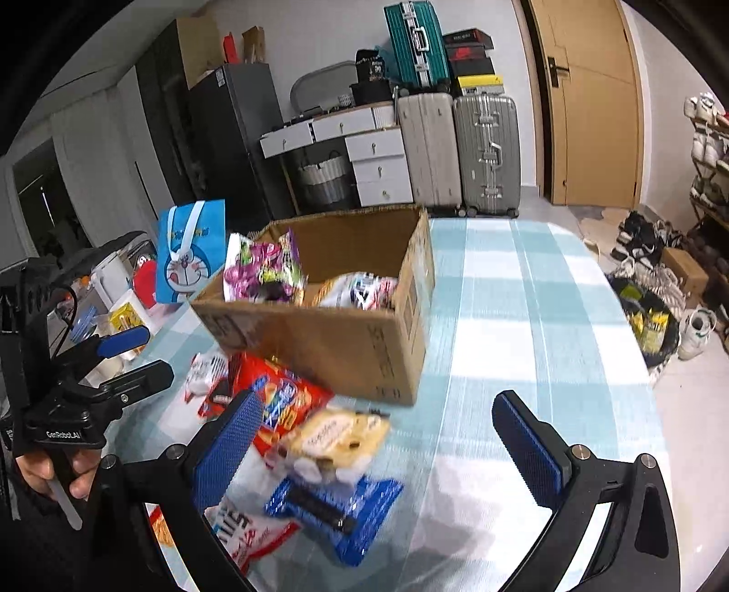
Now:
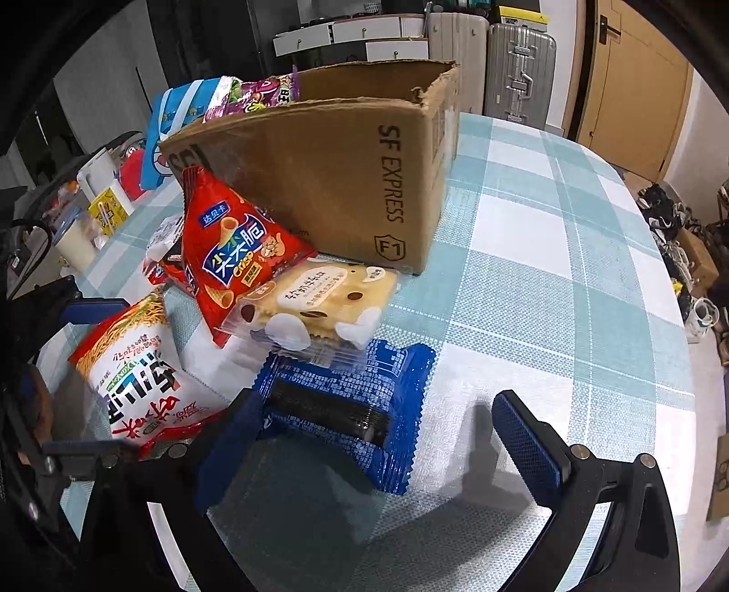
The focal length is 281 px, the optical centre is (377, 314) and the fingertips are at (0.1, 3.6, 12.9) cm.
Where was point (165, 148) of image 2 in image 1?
[197, 308]
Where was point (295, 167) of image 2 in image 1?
[310, 340]
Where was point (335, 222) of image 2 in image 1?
[346, 377]
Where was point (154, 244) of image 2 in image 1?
[194, 380]
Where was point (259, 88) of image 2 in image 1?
[265, 252]
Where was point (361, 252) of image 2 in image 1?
[368, 395]
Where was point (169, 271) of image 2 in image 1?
[215, 409]
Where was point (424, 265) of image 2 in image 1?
[416, 398]
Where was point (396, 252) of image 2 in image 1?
[393, 395]
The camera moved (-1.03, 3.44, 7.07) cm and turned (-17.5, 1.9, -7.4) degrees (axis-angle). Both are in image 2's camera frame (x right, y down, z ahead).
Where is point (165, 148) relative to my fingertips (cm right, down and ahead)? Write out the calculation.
Same point in image 1: (197, 308)
Lens distortion: too large to triangulate
Depth ≈ 14.3 cm
Right of the camera ≈ -16.8 cm
Down from the camera ≈ -13.1 cm
Offset = (right, down, depth) - fingertips = (-16.8, -13.1, 14.3) - (0.1, 3.6, 12.9) = (-16.9, -16.7, 1.4) cm
Would closing now pinch that exact spot? no
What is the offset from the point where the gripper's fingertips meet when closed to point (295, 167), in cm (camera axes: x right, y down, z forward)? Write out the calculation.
Same point in image 1: (310, 340)
Lens distortion: too large to triangulate
Depth ≈ 14.0 cm
Right of the camera ≈ -4.7 cm
Down from the camera ≈ -8.4 cm
Offset = (right, down, depth) - fingertips = (-4.7, -8.4, 14.0) - (0.1, 3.6, 12.9) = (-4.8, -12.0, 1.1) cm
Would closing now pinch that exact spot? no
